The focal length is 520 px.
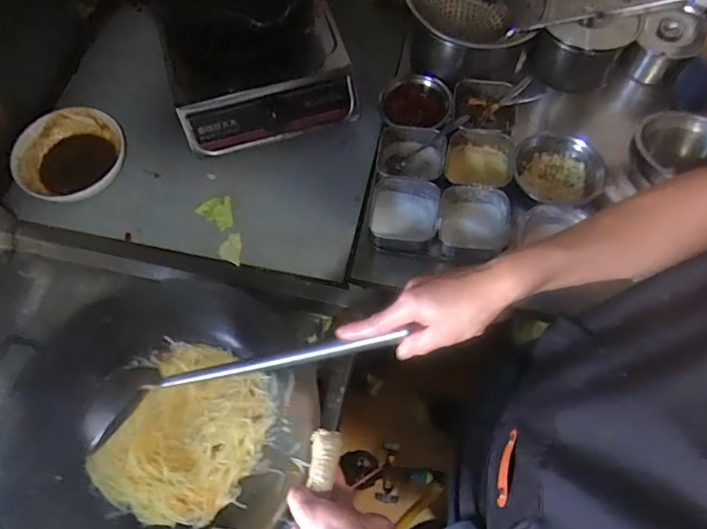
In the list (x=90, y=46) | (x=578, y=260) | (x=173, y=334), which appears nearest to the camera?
(x=578, y=260)

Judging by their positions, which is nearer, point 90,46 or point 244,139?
point 244,139

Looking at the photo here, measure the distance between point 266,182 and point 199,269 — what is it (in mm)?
193

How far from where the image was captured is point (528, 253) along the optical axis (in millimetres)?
469

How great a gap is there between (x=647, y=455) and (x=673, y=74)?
85.4 cm

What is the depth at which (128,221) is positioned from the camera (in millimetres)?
897

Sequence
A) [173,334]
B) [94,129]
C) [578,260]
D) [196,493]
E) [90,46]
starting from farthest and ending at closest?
[90,46] → [94,129] → [173,334] → [196,493] → [578,260]

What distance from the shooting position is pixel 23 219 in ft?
2.956

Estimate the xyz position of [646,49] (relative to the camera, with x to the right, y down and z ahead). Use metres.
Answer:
(0.511, -0.374, 0.914)

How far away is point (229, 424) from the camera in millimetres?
714

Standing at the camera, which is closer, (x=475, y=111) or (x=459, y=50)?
(x=459, y=50)

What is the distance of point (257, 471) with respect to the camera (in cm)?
68.7

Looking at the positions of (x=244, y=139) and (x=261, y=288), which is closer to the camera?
(x=261, y=288)

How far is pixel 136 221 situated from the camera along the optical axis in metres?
0.897

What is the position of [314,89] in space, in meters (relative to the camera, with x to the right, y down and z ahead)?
(-0.065, -0.293, 0.891)

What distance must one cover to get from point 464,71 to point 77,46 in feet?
2.655

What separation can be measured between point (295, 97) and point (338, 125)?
9.1 centimetres

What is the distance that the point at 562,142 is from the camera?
0.866 metres

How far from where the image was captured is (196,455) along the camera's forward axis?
709 mm

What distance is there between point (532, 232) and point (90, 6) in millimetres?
967

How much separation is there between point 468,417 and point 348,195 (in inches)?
28.64

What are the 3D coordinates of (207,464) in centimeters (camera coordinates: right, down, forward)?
(-19.7, 27.2, 70.0)

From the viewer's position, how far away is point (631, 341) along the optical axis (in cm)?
37.1
